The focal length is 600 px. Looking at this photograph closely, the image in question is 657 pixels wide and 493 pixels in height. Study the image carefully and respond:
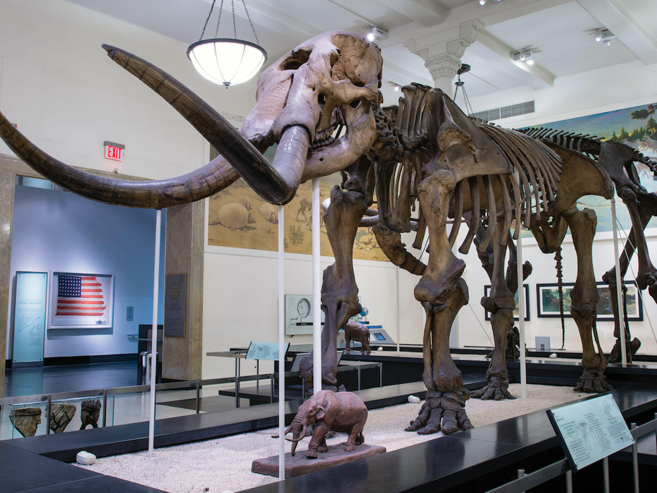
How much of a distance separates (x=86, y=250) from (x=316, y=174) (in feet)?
52.0

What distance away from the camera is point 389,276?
16763mm

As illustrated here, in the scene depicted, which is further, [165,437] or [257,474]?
[165,437]

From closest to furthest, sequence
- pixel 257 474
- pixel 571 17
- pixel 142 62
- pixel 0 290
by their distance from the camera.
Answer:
pixel 142 62
pixel 257 474
pixel 0 290
pixel 571 17

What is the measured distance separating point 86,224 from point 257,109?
1595 cm

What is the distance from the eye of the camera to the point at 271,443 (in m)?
3.59

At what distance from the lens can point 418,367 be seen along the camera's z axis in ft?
26.8

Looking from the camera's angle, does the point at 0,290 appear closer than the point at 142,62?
No

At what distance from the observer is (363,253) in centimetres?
1623

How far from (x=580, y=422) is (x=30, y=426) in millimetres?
3522

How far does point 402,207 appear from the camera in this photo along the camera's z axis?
430cm

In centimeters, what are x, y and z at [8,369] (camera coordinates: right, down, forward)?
(-823, 316, 1528)

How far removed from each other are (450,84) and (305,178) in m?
9.80

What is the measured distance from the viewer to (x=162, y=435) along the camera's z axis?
11.4 ft

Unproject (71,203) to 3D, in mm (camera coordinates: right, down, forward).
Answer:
(-7325, -1232, 16945)

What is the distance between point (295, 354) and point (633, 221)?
188 inches

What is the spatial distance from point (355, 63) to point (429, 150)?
3.54 ft

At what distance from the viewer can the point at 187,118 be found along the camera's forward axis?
1.87m

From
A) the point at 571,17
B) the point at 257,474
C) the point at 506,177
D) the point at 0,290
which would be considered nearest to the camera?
the point at 257,474

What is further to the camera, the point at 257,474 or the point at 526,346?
the point at 526,346

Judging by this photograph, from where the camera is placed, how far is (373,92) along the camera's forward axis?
11.4 feet

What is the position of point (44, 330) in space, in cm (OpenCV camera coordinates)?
(-765, 227, 1601)

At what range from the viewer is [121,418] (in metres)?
8.16
